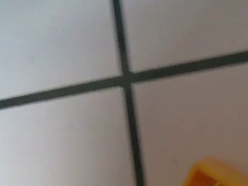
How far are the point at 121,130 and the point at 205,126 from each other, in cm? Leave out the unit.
2.9
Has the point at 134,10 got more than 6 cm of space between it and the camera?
yes
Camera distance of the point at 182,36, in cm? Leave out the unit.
11.2
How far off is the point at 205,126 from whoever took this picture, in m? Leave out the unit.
0.106
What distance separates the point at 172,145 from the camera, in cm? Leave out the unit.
11.0
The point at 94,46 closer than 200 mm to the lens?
yes
